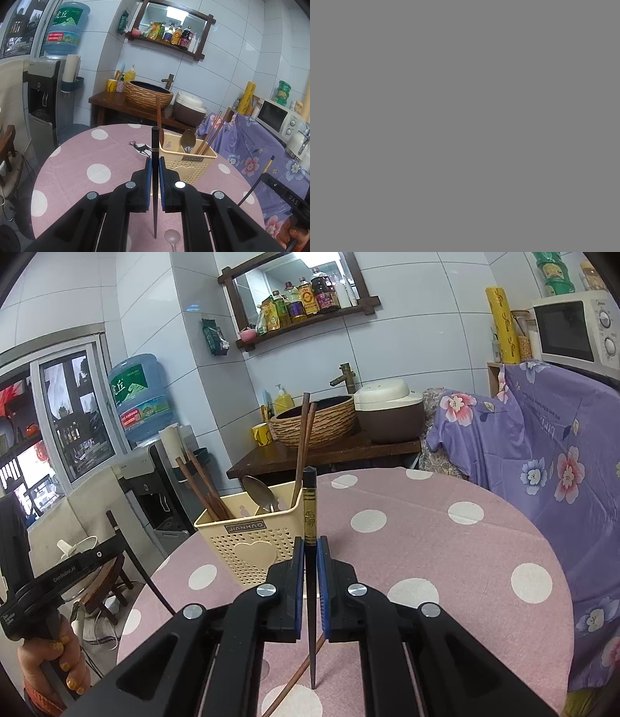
Distance of the metal spoon at x=187, y=139 from the lens? Roughly is fine. Answer in a sentence. The image puts the metal spoon at x=187, y=139 at a depth of 0.29 m.
what depth is the woven basin at x=149, y=94 at
Roughly is fine. Answer in a sentence. From the lens, the woven basin at x=149, y=94 is about 0.81 m away.
Is the point at x=162, y=75 more remote from the camera than the round table at x=97, y=155? (yes/no) yes
Camera-to-cream utensil basket at x=187, y=163 range? Roughly is fine. Answer in a sentence. The depth of the cream utensil basket at x=187, y=163 is 0.25 m.
How far from the camera would you say the black chopstick at x=155, y=146 is? Roughly is fine. Answer in a sentence. The black chopstick at x=155, y=146 lies at roughly 0.11 m from the camera.
